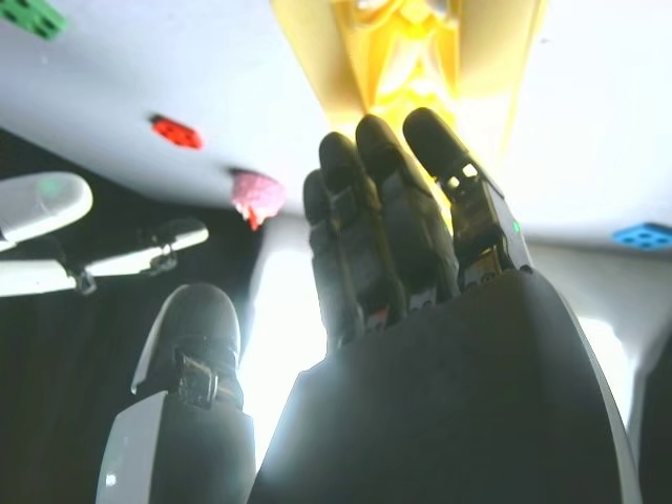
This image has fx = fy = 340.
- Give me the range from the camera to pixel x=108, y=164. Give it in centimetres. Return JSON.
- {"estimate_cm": 48.0}
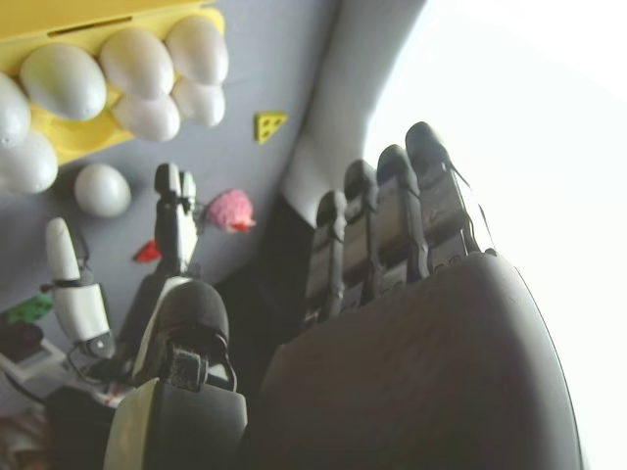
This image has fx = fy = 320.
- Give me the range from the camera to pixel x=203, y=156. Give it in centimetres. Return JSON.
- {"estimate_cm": 35.5}
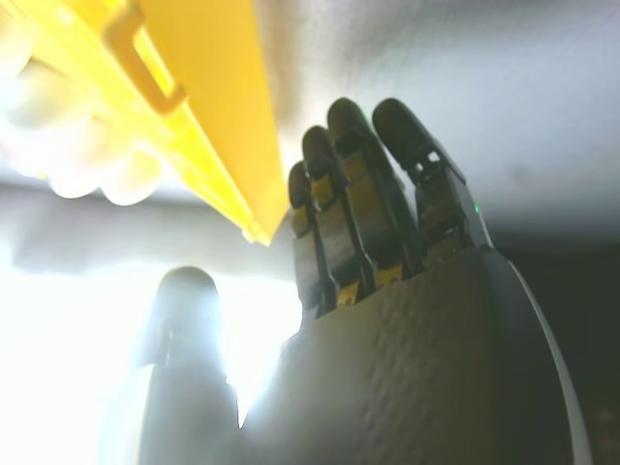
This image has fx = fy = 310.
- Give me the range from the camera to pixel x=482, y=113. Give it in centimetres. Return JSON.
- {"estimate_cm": 18.9}
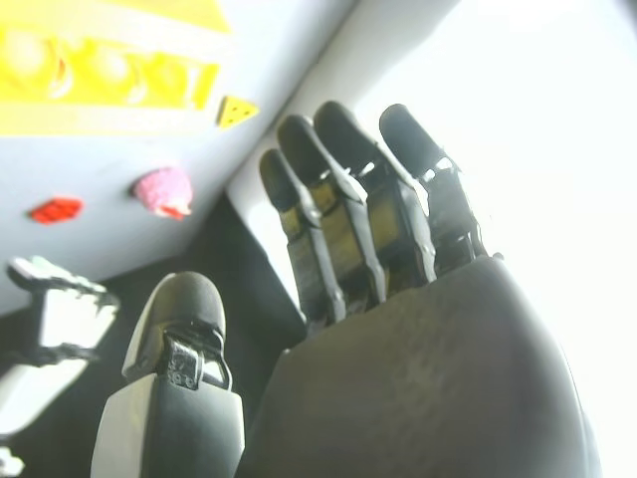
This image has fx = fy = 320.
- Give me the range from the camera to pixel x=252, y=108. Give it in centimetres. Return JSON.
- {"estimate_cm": 37.2}
